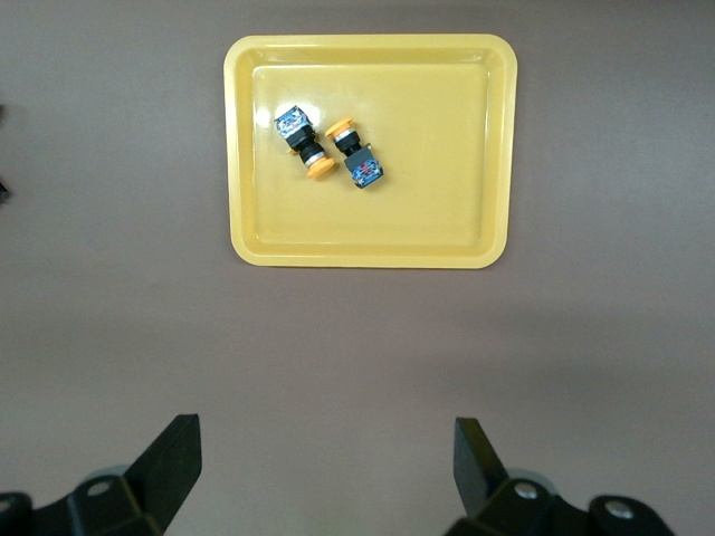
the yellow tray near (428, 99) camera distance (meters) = 0.516
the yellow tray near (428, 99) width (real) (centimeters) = 33.4
